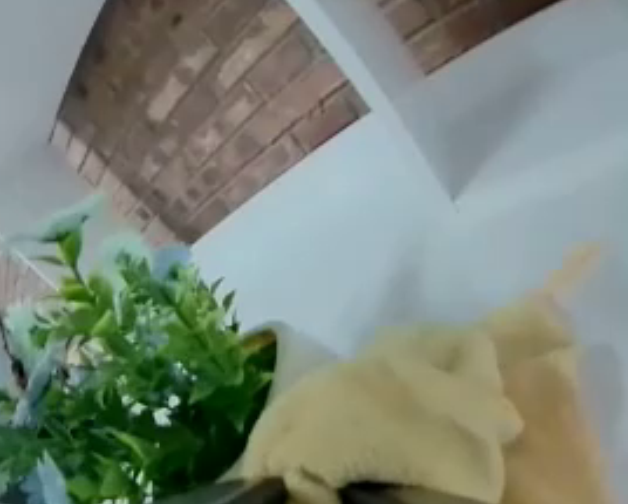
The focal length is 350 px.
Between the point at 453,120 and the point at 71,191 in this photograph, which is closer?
the point at 453,120

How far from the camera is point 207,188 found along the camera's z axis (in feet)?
2.547

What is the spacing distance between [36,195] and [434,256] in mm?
817

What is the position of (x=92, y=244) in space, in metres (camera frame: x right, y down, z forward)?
(-0.501, -0.027, 0.736)

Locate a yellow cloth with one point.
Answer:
(432, 409)

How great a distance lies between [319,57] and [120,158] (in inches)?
21.19

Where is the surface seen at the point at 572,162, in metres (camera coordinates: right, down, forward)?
(0.197, -0.073, 0.240)

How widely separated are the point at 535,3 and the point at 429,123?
0.285 metres

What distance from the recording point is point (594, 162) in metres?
0.224

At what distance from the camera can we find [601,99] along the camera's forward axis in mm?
264

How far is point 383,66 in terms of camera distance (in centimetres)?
28.7

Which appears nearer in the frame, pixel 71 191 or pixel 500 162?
pixel 500 162

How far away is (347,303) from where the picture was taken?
1.039 feet

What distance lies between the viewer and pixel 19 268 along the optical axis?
137.4 centimetres

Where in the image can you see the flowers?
(127, 373)

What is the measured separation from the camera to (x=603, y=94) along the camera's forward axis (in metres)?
0.267

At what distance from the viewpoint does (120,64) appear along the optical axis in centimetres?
63.6

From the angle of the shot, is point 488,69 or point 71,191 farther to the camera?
point 71,191

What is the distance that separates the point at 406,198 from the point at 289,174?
29.8 cm
